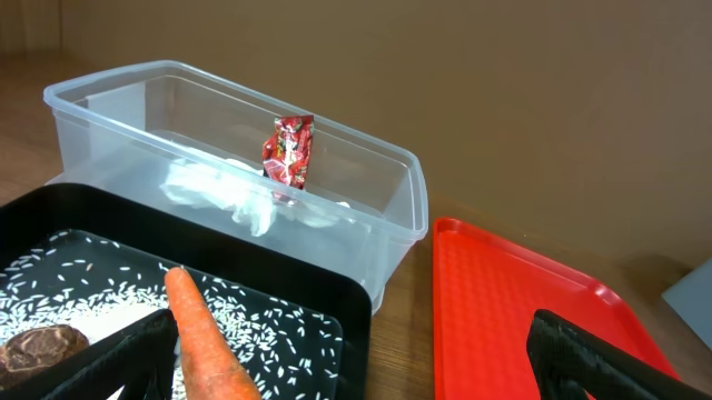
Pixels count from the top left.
Horizontal alignment with the red candy wrapper at <287, 146> requires moving which way, left or right?

left

Report the distance the red candy wrapper at <287, 146> lies ahead of the fingertips along the gripper's heading. Answer in inches. Round it. Don't use digits.

thirteen inches

